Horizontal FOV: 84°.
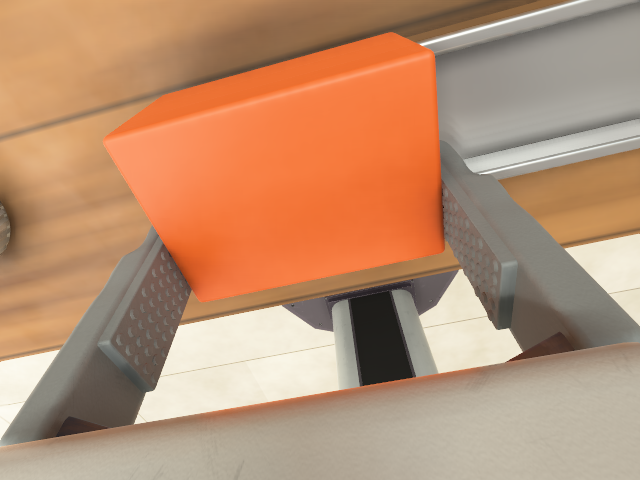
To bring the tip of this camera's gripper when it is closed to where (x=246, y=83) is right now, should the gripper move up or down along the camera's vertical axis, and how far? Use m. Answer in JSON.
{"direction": "up", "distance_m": 0.030}

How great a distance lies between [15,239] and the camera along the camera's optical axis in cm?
19.2

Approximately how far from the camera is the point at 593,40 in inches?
5.14

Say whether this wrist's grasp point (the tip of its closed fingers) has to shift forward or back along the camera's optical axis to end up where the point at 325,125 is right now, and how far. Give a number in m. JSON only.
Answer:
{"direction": "back", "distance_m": 0.050}

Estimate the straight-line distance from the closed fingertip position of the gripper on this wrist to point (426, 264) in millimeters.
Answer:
101

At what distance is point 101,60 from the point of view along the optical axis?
0.145m

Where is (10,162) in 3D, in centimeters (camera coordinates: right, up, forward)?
(-14.5, 3.6, 16.8)

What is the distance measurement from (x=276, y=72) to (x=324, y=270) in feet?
0.218

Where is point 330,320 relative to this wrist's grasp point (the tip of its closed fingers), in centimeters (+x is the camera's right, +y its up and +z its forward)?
(3.4, -23.7, 82.3)

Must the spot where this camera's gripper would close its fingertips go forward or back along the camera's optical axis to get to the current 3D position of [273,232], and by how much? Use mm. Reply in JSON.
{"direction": "back", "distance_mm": 31}

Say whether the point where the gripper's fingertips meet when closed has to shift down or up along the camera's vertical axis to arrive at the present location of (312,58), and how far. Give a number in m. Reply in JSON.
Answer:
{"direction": "up", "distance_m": 0.042}

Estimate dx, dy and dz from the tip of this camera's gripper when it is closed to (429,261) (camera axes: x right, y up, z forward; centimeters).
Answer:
(7.0, -3.1, 6.5)

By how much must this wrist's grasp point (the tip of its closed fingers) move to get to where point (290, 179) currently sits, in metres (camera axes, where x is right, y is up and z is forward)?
(-0.003, -0.001, -0.041)

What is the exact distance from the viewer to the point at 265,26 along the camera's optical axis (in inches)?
5.52

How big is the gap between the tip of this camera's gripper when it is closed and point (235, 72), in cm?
5.9

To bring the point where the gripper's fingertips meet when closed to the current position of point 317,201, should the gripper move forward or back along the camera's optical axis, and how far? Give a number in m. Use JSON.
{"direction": "back", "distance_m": 0.037}

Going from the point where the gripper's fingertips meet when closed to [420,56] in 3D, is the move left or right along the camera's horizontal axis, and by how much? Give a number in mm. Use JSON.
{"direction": "right", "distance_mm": 30}

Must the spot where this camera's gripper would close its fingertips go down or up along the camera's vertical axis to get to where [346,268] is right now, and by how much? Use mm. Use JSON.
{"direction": "down", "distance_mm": 28}

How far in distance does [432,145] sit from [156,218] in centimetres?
8.4

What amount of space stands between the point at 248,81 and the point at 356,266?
6.9 cm
